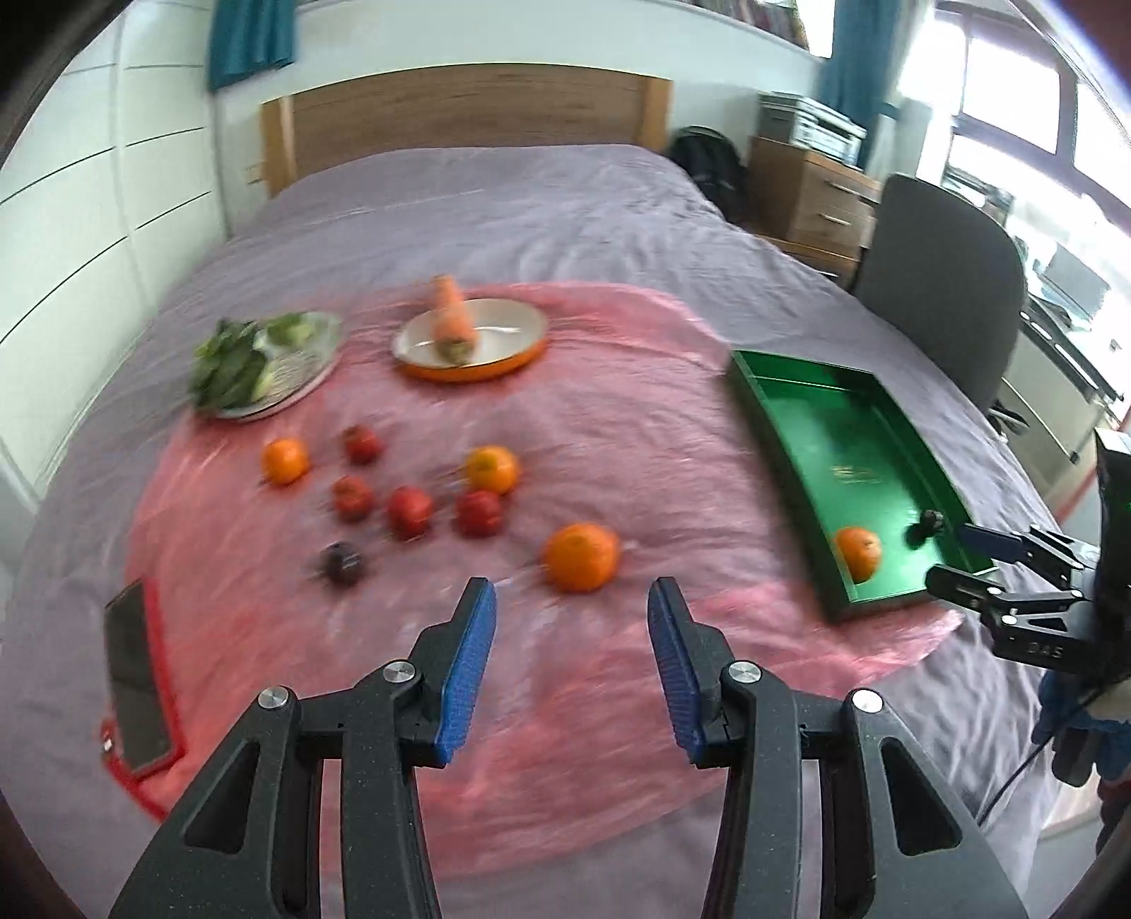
[request] Where is the carrot located with respect to the camera? Answer as x, y, z in centimetres, with axes x right, y forward, z up.
[reply] -11.1, 39.8, 14.0
[request] What is the 3D position of the red apple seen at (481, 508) relative to the camera, given as x, y, z in centimetres with axes x right, y forward, z up?
[reply] -5.7, 28.5, -2.1
